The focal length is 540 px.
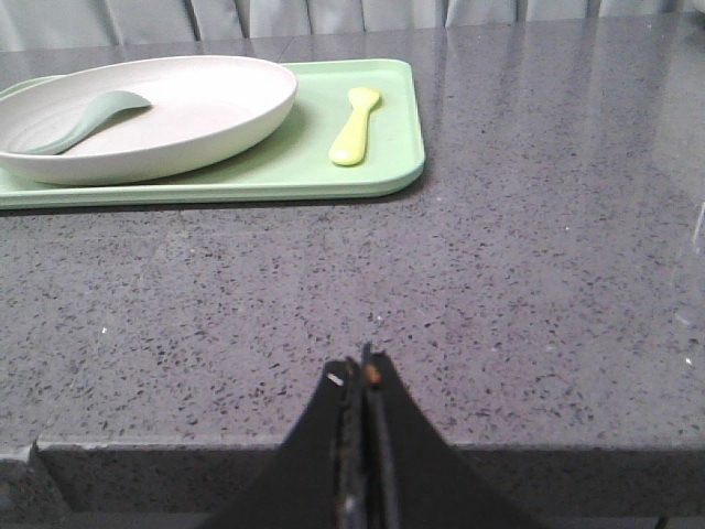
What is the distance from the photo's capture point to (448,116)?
16.28 inches

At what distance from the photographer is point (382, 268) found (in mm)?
249

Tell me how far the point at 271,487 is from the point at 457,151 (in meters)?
0.313

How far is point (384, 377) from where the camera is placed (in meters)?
0.102

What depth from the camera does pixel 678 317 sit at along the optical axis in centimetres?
20.8

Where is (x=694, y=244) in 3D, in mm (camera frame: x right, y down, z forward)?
(157, -3, 249)

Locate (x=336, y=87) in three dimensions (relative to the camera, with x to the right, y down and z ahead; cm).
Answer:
(-1.1, -14.8, 49.0)

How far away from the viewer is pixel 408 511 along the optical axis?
6.3 cm

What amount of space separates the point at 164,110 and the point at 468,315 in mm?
345

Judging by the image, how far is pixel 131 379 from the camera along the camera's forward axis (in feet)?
0.659

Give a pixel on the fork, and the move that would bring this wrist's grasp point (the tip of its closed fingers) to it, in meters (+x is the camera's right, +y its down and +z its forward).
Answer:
(356, 127), offset (0.002, -0.120, 0.268)

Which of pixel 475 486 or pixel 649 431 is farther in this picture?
pixel 649 431

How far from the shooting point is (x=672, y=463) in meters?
0.164

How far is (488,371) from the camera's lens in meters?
0.192

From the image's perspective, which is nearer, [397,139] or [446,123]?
[397,139]

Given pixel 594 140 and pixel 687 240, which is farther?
pixel 594 140

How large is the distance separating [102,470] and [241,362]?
56 millimetres

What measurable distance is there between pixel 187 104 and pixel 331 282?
0.975ft
